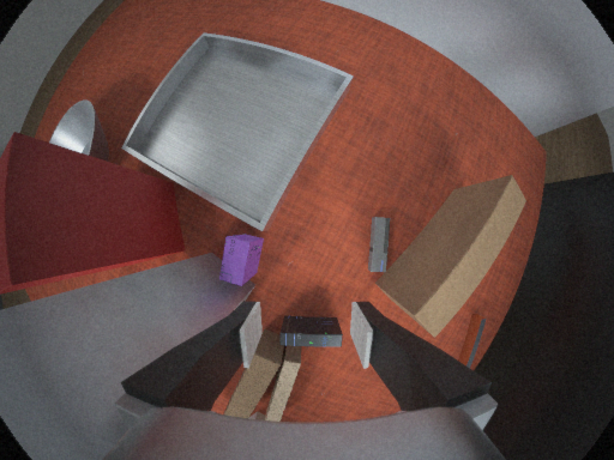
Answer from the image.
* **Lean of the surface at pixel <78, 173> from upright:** 0°
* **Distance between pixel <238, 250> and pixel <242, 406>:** 172 millimetres
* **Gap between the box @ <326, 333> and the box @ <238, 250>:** 56 millimetres
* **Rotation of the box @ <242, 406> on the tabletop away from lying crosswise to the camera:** 65°
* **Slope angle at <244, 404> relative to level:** 0°
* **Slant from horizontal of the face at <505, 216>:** 0°
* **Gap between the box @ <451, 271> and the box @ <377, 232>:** 4 millimetres
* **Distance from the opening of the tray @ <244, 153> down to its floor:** 26 millimetres
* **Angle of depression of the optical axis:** 89°
